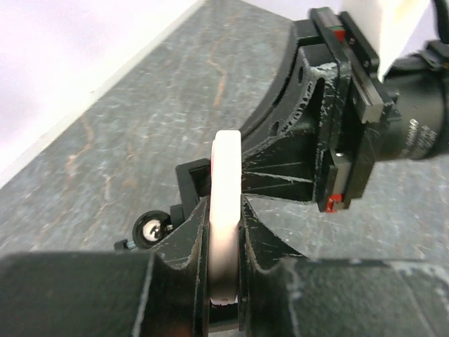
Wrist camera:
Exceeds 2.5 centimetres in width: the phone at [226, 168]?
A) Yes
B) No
B
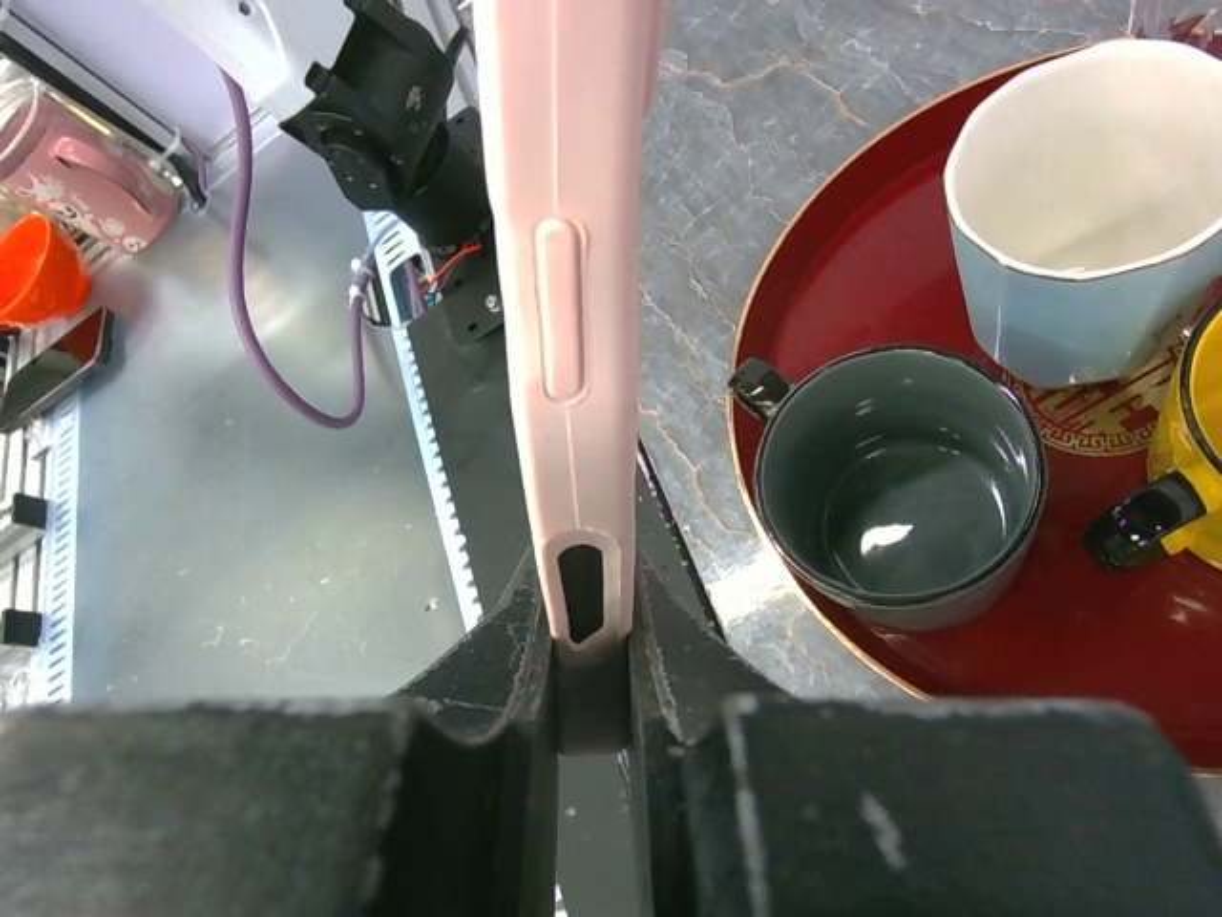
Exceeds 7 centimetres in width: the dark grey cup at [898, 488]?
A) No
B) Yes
B
